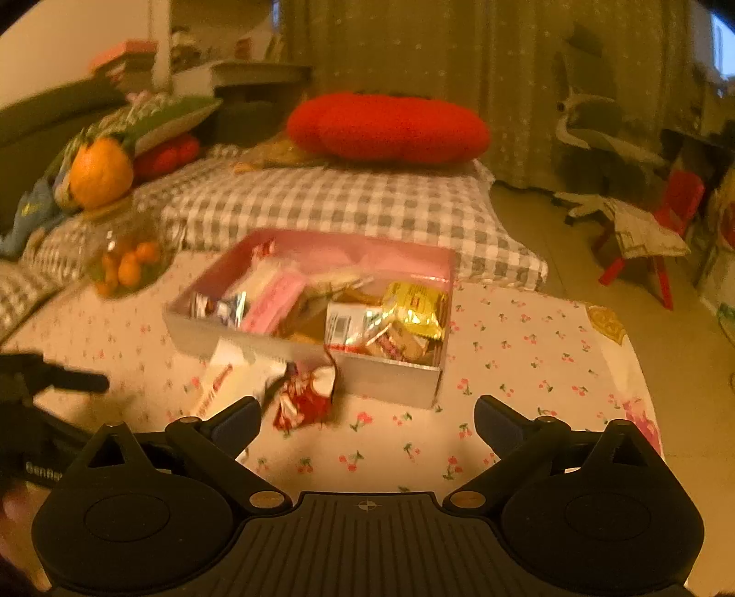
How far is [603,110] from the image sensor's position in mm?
1240

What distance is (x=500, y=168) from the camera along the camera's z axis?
5.899 feet

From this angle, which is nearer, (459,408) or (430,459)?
(430,459)

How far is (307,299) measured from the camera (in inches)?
13.06

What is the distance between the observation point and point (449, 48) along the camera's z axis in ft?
4.687

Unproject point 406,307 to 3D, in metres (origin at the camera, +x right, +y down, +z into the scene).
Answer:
(0.034, -0.008, 0.309)

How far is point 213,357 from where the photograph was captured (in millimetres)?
263

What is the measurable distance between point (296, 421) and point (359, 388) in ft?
0.182

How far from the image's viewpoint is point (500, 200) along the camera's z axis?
5.549 feet

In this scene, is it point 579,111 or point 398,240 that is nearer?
point 398,240

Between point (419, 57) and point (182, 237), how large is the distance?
1791 millimetres

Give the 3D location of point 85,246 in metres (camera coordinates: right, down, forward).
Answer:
(-0.401, -0.100, 0.356)

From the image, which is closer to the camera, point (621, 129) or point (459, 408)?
point (459, 408)

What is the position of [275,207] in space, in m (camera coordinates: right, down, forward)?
(-0.131, -0.153, 0.453)

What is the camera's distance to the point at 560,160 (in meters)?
1.639

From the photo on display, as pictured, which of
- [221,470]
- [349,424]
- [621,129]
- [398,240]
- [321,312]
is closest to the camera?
[221,470]

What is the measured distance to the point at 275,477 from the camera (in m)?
0.210

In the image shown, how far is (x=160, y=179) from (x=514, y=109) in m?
1.794

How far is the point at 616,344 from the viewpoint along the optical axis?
31.9cm

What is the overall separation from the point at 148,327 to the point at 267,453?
0.765ft

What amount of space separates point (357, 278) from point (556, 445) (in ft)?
1.047

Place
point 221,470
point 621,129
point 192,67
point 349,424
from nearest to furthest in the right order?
point 221,470 < point 349,424 < point 192,67 < point 621,129

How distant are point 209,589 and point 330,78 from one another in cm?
225.0
